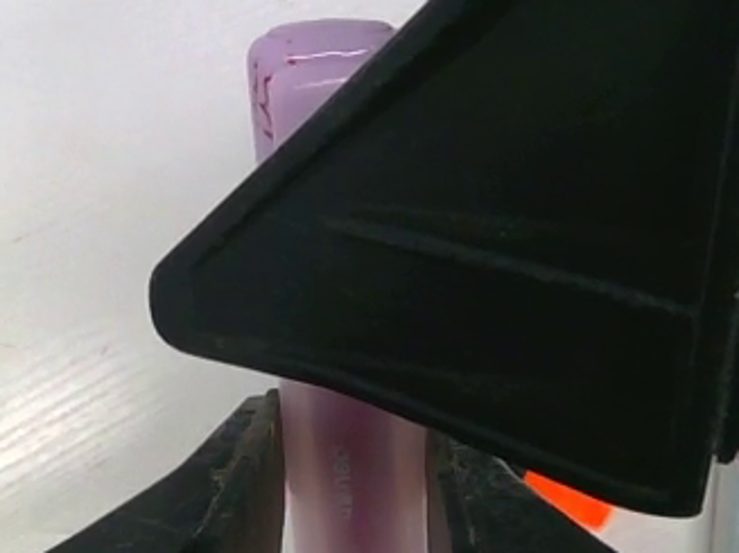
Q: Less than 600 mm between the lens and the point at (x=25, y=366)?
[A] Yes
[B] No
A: A
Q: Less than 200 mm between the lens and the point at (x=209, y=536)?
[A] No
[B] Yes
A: B
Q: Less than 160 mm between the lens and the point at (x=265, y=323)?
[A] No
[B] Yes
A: B
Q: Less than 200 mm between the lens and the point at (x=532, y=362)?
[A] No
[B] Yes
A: B
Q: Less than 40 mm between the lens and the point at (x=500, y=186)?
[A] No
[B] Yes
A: A
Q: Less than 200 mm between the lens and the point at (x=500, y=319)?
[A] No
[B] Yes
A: B
